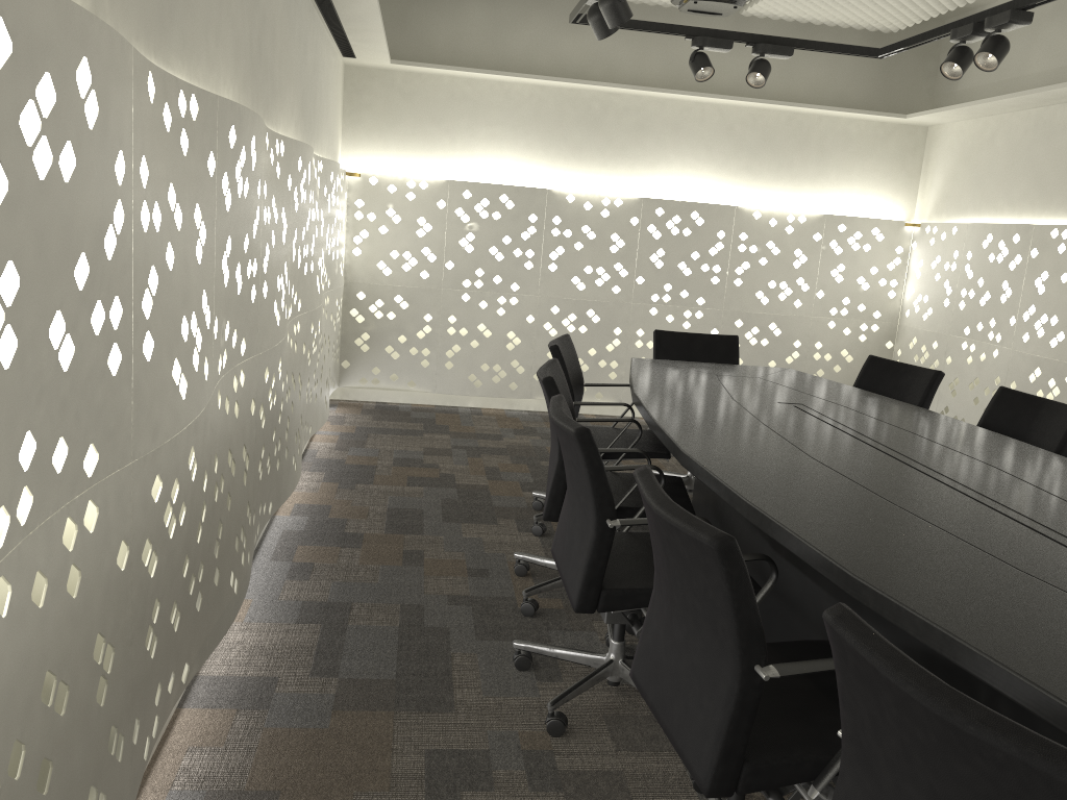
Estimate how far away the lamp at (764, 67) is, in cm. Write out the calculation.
Edges: (752, 52), (794, 52)
Physical size ≈ 18.9 cm
Size in the image = 794 - 752 = 42 px
Focal length ≈ 920 px
Distance from the camera = focal length * physical size / size in the image = 920 * 18.9 / 42 = 414.0 cm
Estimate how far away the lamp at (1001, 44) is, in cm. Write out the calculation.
Edges: (1025, 10), (980, 70)
Physical size ≈ 26.9 cm
Size in the image = sqrt((1025 - 980)^2 + (70 - 10)^2) = 75 px
Distance from the camera = focal length * physical size / size in the image = 920 * 26.9 / 75 = 330.0 cm
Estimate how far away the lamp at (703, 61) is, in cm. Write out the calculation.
Edges: (702, 36), (702, 82)
Physical size ≈ 20.4 cm
Size in the image = 82 - 36 = 46 px
Distance from the camera = focal length * physical size / size in the image = 920 * 20.4 / 46 = 408.0 cm
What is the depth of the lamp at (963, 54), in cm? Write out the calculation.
Edges: (978, 21), (948, 79)
Physical size ≈ 25.1 cm
Size in the image = sqrt((978 - 948)^2 + (79 - 21)^2) = 65 px
Distance from the camera = focal length * physical size / size in the image = 920 * 25.1 / 65 = 355.3 cm
